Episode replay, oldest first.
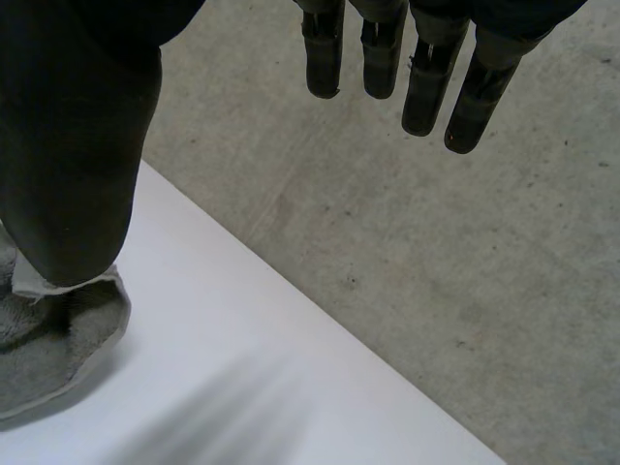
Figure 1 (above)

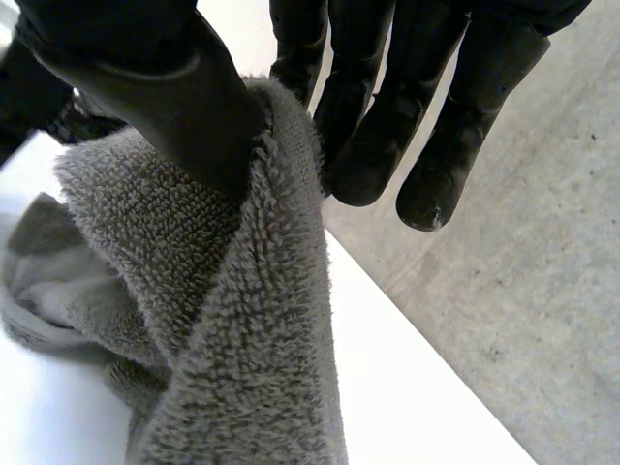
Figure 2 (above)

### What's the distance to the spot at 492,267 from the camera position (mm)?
649

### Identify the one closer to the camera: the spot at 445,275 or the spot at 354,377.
spot at 354,377

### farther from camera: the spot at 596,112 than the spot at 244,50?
No.

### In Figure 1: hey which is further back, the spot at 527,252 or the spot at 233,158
spot at 233,158

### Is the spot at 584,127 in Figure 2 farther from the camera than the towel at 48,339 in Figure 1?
Yes.

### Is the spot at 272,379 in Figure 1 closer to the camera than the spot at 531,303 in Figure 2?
Yes.

